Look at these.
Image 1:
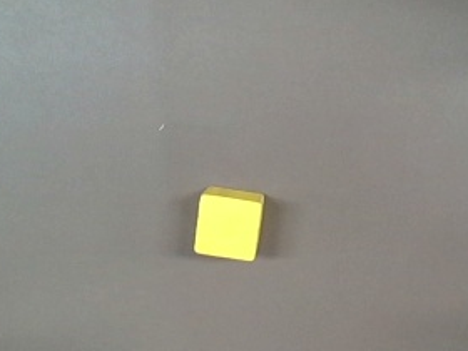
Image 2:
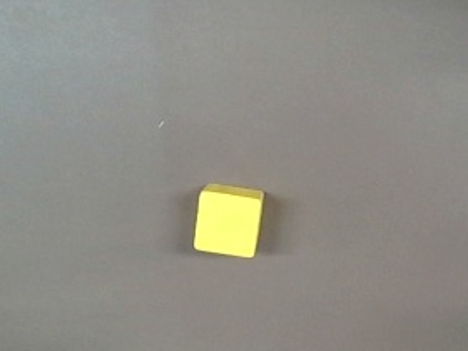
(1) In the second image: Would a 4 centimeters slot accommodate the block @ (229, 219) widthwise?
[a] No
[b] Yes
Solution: [a]
